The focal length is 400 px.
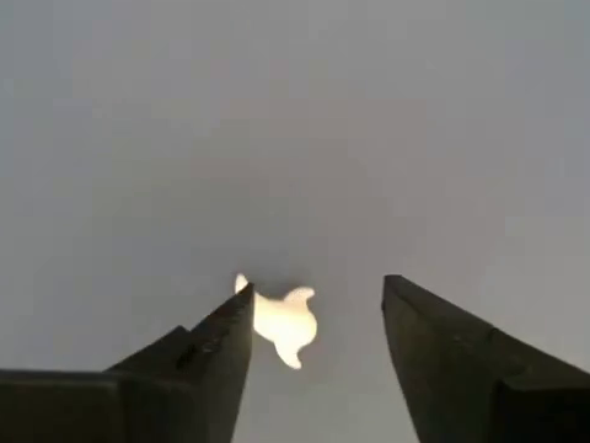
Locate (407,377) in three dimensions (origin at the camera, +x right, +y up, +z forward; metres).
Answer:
(0.025, -0.035, 0.090)

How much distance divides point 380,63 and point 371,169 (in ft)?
0.133

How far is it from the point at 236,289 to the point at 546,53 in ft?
0.537

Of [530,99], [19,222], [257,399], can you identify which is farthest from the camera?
[530,99]

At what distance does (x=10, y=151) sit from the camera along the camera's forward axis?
4.74 inches

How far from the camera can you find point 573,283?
0.607ft

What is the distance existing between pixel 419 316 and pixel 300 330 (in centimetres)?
6.8

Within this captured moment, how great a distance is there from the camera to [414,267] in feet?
0.532

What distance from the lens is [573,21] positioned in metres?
0.179

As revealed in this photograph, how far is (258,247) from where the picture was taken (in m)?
0.144

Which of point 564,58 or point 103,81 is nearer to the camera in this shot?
point 103,81

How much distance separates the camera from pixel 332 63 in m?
0.149

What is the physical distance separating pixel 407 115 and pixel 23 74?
0.135 metres

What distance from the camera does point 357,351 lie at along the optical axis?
157mm

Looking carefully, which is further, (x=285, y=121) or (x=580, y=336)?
(x=580, y=336)

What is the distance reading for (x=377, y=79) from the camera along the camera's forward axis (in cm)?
15.4

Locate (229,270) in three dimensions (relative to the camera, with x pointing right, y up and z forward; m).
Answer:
(-0.024, -0.017, 0.141)

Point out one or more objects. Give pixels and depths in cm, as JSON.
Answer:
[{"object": "lone white ghost", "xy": [285, 323], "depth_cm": 14.2}]
